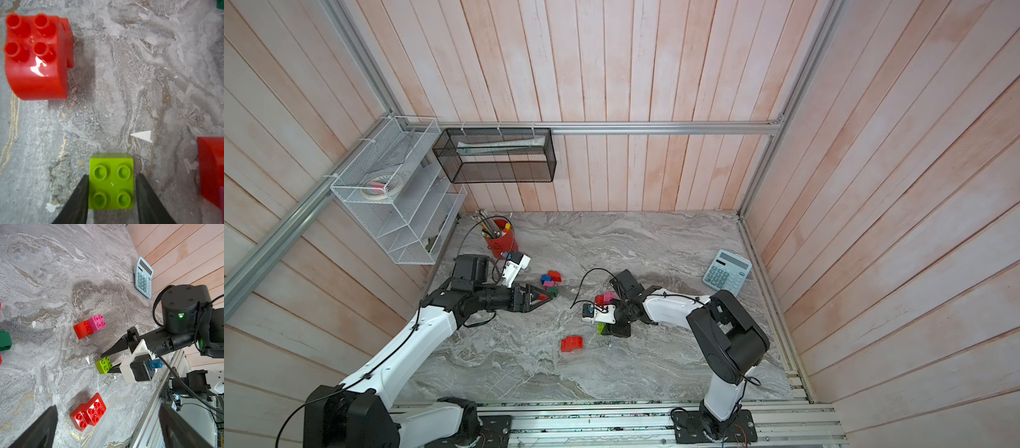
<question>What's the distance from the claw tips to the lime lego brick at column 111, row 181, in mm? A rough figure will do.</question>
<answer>8 millimetres</answer>
